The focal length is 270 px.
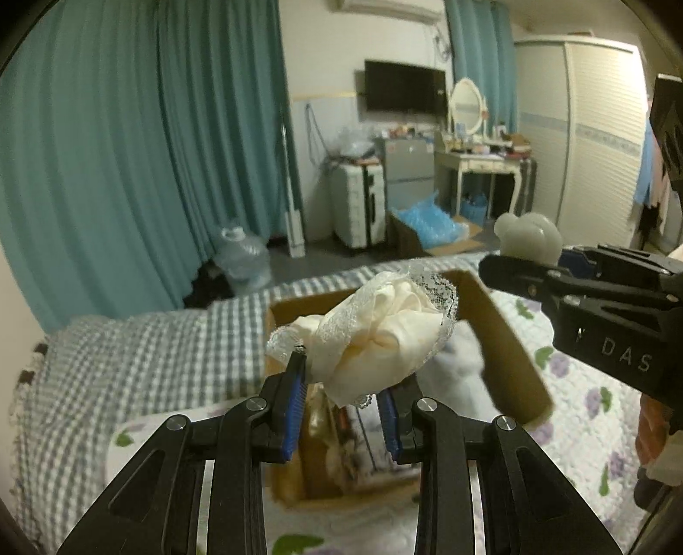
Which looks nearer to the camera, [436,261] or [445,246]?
[436,261]

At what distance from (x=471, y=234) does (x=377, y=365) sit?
1.74 m

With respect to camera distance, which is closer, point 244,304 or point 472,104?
point 244,304

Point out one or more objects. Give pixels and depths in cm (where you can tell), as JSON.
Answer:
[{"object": "open cardboard box", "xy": [510, 342], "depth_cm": 21.8}, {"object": "grey checked blanket", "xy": [138, 355], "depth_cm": 31.6}, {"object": "toy", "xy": [528, 234]}]

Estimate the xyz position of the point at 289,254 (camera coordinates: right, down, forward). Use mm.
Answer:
(-401, -179, 2027)

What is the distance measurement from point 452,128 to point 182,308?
2444mm

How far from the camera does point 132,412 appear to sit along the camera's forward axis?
0.737ft

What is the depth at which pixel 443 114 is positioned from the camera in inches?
71.51

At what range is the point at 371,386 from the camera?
0.09 m

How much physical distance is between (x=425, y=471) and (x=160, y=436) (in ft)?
0.25

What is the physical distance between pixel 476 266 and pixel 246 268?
4.020 feet

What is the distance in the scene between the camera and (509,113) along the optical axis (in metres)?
1.89

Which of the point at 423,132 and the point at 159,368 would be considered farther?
the point at 423,132

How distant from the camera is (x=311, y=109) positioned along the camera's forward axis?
165.2 cm

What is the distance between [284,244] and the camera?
2.16 meters

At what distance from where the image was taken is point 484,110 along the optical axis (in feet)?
5.95

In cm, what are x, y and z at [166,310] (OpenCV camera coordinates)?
(-95.0, 17.0, 121.7)

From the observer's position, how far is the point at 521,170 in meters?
1.85
